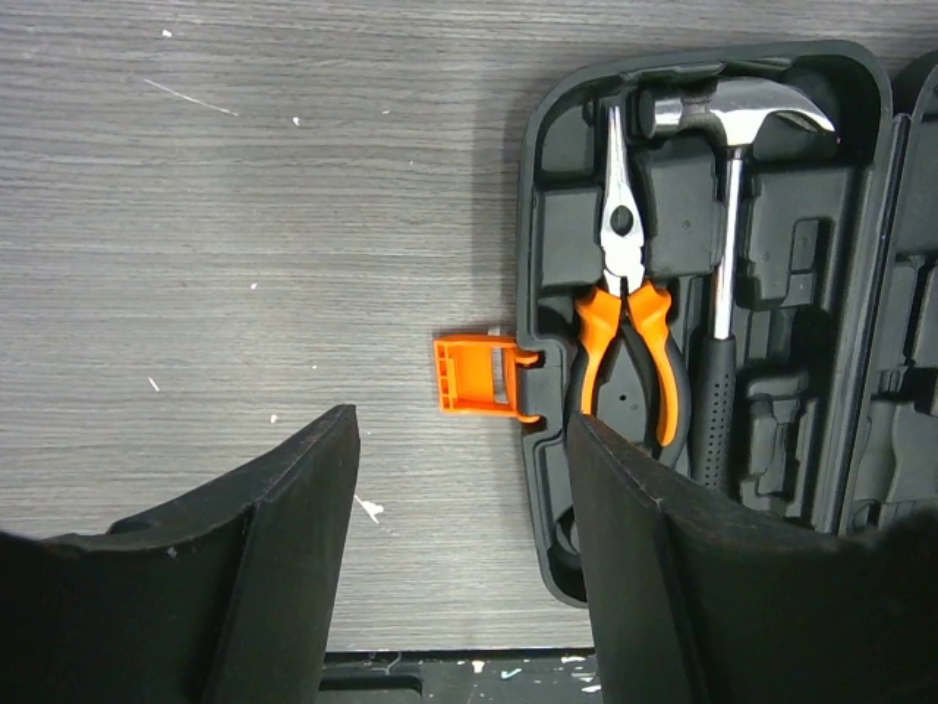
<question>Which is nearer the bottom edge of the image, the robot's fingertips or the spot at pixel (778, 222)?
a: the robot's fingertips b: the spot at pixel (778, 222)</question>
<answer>a</answer>
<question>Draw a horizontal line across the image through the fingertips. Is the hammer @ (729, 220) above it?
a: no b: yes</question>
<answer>b</answer>
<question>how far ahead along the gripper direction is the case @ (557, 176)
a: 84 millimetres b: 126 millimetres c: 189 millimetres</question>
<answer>b</answer>
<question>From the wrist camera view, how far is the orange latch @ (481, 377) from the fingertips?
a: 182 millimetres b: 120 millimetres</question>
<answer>b</answer>
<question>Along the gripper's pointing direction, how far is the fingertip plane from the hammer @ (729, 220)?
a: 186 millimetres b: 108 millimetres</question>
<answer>b</answer>
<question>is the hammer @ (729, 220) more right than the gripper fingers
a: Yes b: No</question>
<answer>a</answer>
